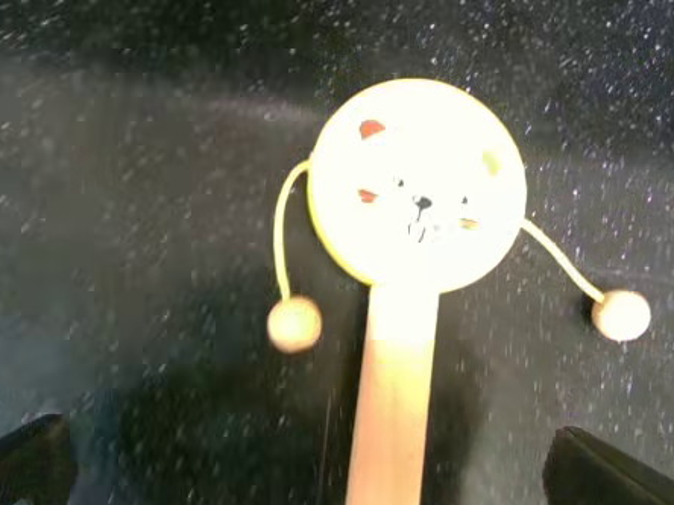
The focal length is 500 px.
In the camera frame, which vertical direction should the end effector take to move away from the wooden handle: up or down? down
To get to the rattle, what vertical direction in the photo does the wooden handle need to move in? up
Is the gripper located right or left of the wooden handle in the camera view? left
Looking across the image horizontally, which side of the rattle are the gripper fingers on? left
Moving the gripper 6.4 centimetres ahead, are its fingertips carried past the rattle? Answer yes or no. Yes.
